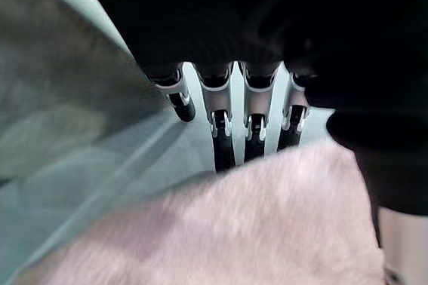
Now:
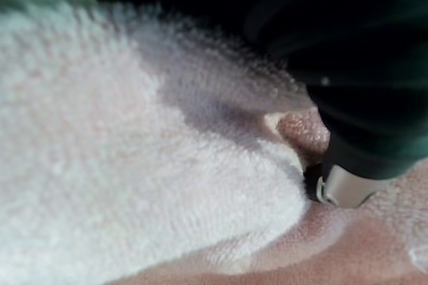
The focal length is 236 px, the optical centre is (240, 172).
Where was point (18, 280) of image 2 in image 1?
out of view
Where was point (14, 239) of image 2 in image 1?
out of view
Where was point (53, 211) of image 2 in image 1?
out of view
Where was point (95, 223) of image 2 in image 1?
out of view
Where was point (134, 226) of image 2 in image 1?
out of view
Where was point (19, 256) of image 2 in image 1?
out of view
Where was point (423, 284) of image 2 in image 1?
out of view
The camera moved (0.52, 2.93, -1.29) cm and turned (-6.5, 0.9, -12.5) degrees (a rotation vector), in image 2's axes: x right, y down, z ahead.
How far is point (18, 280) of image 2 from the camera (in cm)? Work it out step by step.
Same point in image 1: out of view, so can't triangulate
Estimated depth ~ 9.9 cm
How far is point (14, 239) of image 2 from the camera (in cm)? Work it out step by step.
Same point in image 1: out of view, so can't triangulate
Estimated depth ~ 8.8 cm
